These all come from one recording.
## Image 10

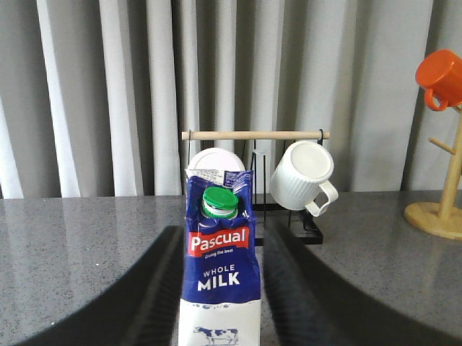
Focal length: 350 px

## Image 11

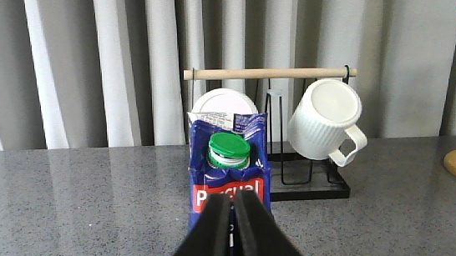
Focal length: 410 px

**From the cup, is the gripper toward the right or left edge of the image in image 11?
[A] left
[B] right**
A

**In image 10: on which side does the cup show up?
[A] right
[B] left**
A

